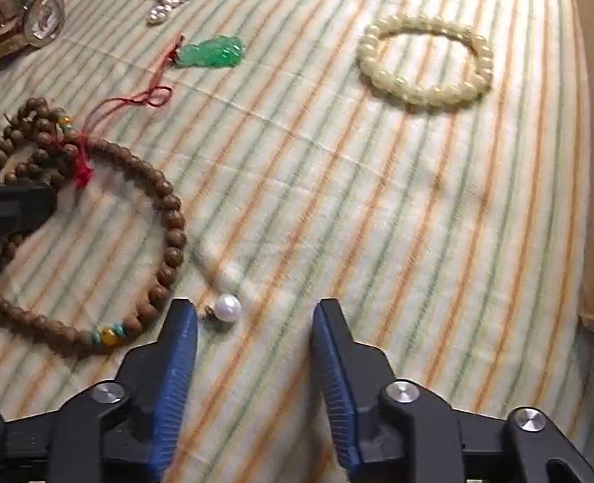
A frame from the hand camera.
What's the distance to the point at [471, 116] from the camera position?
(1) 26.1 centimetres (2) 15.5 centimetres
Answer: (2) 15.5 centimetres
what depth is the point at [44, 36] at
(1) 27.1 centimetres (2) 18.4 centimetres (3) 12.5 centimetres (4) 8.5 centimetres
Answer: (2) 18.4 centimetres
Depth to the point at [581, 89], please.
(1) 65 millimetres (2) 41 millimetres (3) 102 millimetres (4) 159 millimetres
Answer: (4) 159 millimetres
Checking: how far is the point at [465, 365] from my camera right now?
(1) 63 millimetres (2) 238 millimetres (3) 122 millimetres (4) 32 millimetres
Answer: (3) 122 millimetres
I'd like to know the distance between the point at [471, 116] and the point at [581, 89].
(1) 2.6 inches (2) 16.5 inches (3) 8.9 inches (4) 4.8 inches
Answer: (1) 2.6 inches
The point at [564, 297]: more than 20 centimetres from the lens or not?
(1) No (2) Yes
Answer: (1) No
